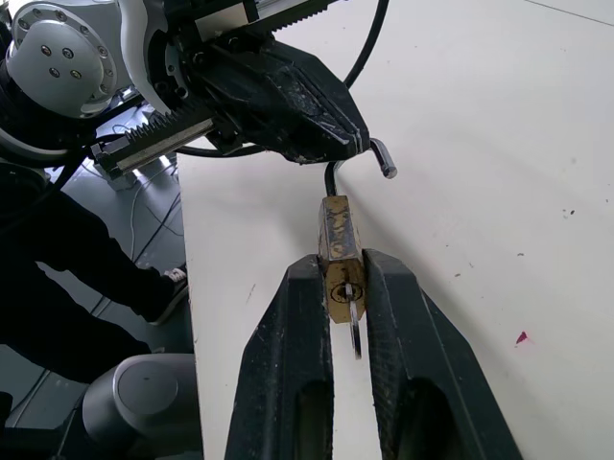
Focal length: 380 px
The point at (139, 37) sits 13.7 centimetres from the camera.
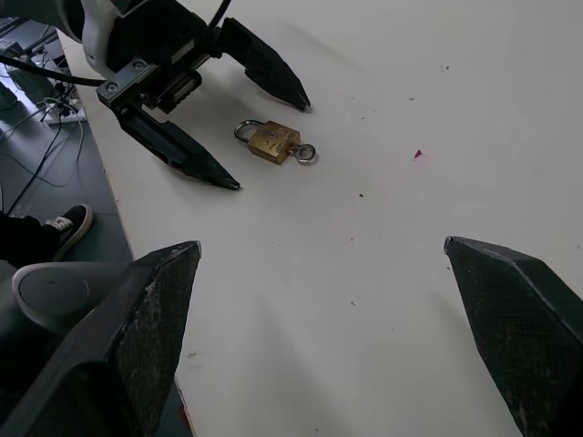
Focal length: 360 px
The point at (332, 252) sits 17.9 centimetres from the camera.
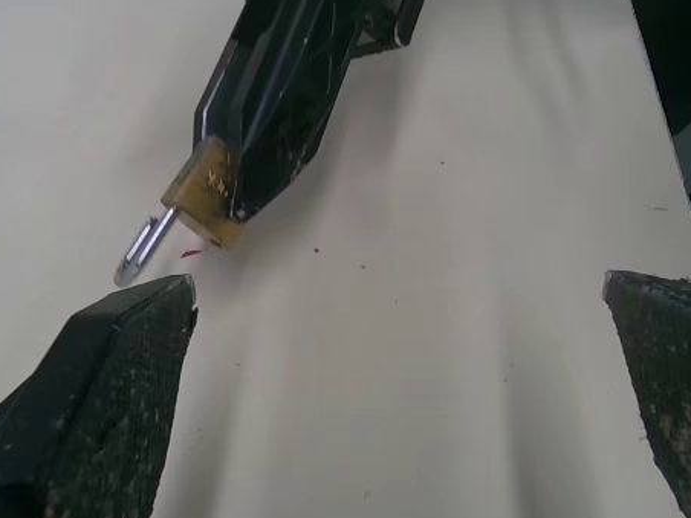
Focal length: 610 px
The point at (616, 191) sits 20.5 centimetres from the camera.
